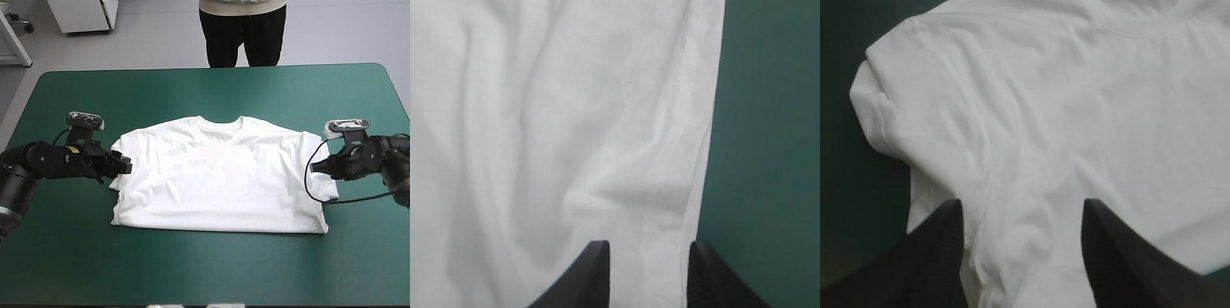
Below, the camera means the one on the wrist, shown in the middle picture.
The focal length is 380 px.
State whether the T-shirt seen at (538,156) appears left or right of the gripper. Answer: left
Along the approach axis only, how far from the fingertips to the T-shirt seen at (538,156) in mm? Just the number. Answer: 86
